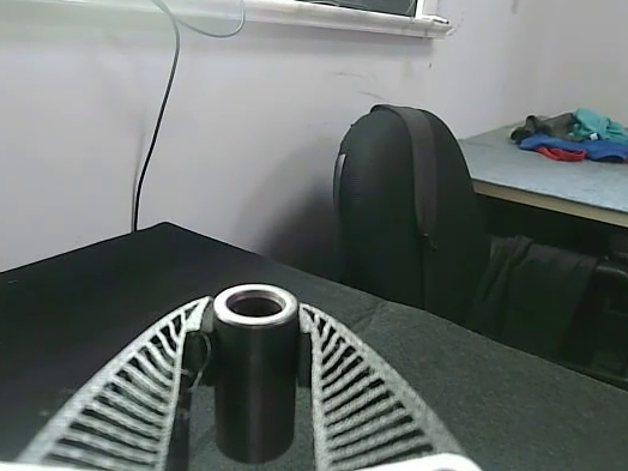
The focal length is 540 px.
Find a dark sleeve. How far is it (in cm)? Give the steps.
Location: (257, 391)
Opposite edges: (246, 462), (258, 284)
Span in the image = sqrt((258 - 246)**2 + (462 - 284)**2) = 178 px
Physical span ~ 4.2 cm
Distance = focal length * physical span / span in the image = 540 * 4.2 / 178 = 12.7 cm
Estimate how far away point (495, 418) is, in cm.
35.0
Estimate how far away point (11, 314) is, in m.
0.439
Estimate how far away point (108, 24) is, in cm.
54.3
